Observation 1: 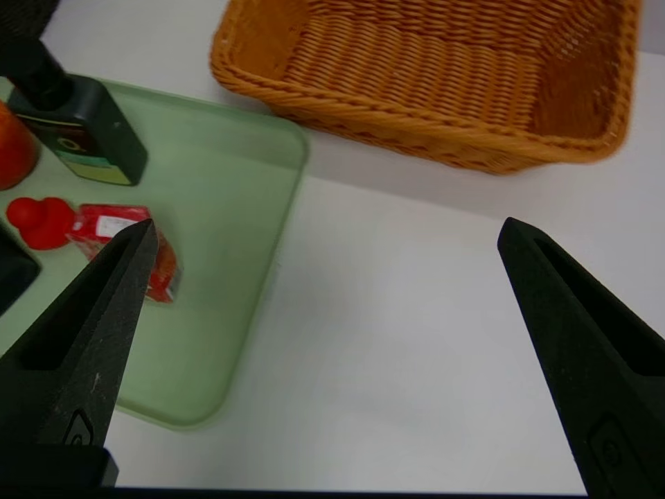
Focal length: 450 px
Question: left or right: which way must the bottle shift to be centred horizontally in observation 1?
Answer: right

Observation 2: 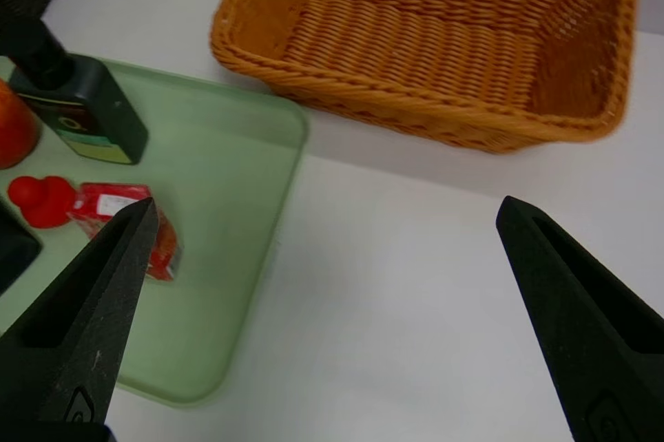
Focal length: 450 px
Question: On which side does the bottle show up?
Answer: left

